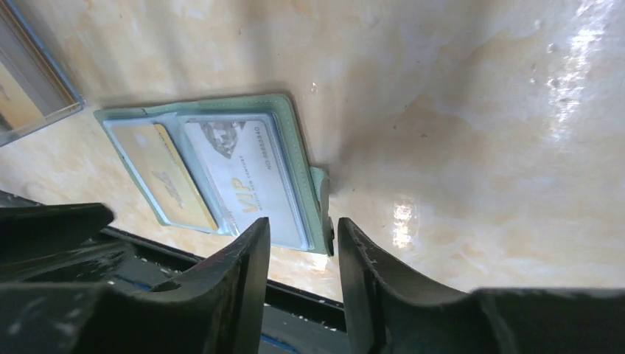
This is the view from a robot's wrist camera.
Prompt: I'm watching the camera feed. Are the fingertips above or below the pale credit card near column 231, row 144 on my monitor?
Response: In the camera image, the fingertips are below the pale credit card near column 231, row 144.

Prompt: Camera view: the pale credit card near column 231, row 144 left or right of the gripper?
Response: Should be left.

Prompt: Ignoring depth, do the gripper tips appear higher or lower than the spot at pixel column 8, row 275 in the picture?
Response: In the picture, the gripper tips appear higher than the spot at pixel column 8, row 275.

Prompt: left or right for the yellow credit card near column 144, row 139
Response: left

